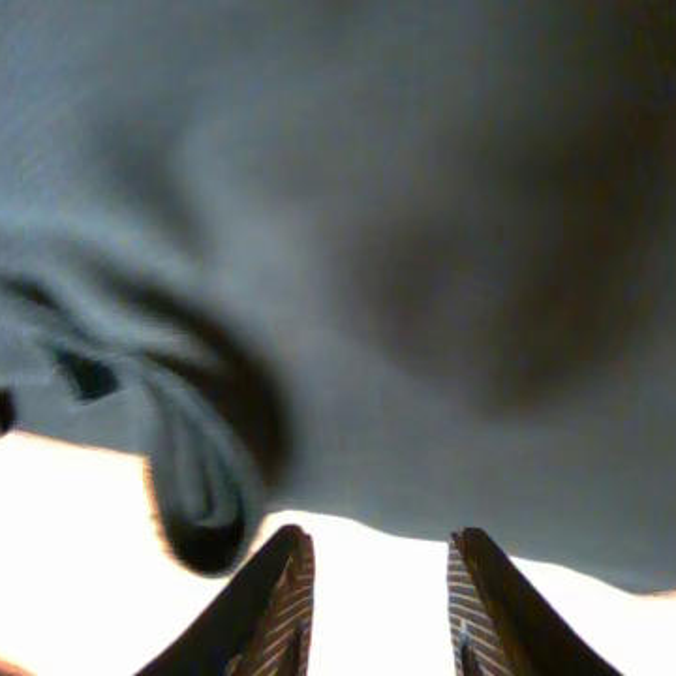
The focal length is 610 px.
- forward fingertip travel left to the black fabric at pixel (397,226) (metres): 0.066
- the black fabric at pixel (397,226) offset from gripper (L/R) (metres; use signs: + is right): 0.004
